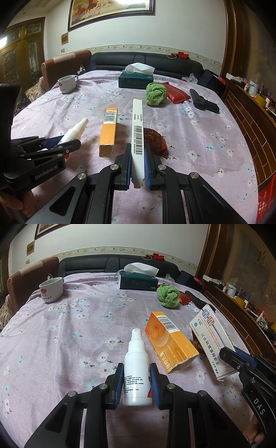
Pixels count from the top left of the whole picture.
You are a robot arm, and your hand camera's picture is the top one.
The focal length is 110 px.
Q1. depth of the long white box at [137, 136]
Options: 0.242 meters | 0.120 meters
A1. 0.120 meters

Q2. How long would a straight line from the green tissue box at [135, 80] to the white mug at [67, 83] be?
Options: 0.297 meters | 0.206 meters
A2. 0.297 meters

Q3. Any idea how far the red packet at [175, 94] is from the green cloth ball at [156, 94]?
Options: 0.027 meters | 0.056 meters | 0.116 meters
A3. 0.116 meters

